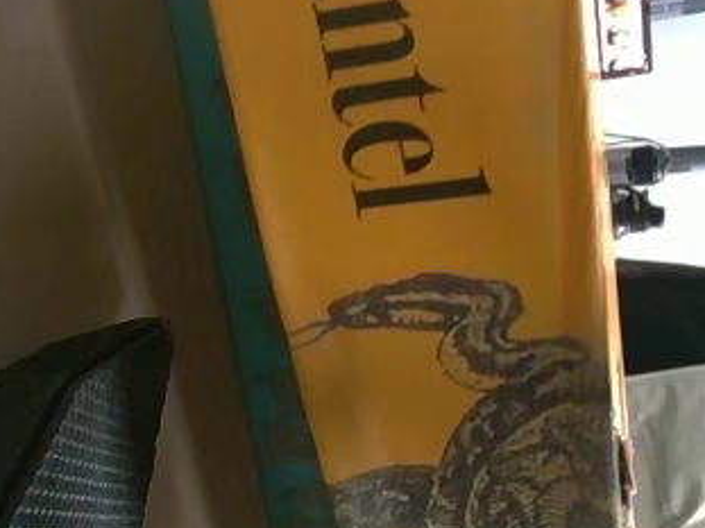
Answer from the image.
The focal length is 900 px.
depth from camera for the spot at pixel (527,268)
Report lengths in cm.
8.1 centimeters
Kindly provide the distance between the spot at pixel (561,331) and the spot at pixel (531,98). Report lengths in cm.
2.3 centimeters
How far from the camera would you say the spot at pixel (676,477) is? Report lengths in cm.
82.5 centimeters
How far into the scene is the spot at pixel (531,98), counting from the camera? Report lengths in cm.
7.3 centimeters
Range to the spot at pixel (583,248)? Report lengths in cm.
8.0 centimeters
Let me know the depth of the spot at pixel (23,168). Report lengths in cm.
9.5 centimeters
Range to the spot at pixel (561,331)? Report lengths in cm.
8.4 centimeters
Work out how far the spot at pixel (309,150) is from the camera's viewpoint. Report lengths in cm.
7.8 centimeters
